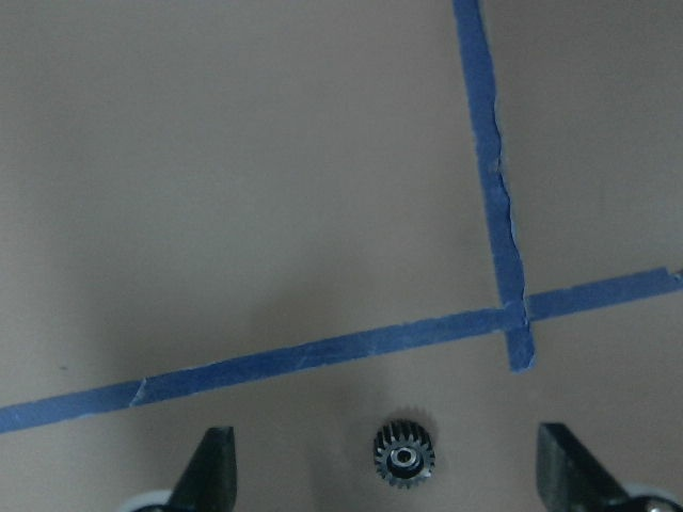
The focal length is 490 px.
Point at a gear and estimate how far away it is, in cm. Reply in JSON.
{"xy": [403, 450], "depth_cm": 18.2}
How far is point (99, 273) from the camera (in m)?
0.176
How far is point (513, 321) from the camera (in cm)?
17.8
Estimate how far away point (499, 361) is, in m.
0.181
